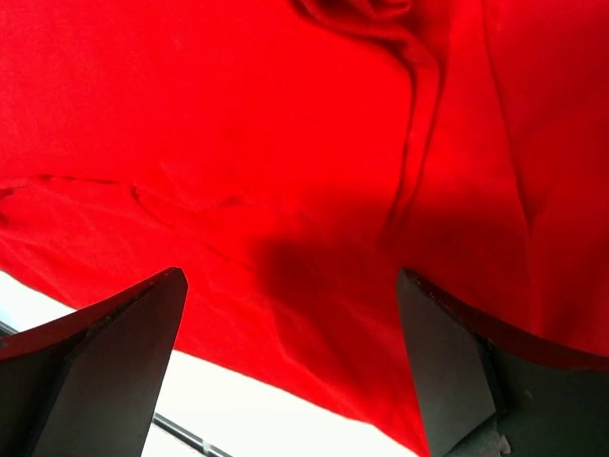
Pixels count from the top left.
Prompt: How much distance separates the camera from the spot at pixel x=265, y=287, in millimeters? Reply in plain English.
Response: The spot at pixel x=265, y=287 has a depth from the camera of 201 mm.

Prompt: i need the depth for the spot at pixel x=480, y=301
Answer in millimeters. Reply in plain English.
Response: The z-distance from the camera to the spot at pixel x=480, y=301 is 145 mm.

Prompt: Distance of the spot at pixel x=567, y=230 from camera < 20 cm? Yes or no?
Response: yes

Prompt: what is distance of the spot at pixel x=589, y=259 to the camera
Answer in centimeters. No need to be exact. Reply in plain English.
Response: The distance from the camera to the spot at pixel x=589, y=259 is 12 cm.

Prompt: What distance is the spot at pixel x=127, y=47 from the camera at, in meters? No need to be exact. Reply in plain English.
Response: From the lens, the spot at pixel x=127, y=47 is about 0.18 m away.

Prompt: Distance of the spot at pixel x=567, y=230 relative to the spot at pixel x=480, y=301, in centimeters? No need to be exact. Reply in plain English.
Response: A straight line from the spot at pixel x=480, y=301 to the spot at pixel x=567, y=230 would be 4 cm long.

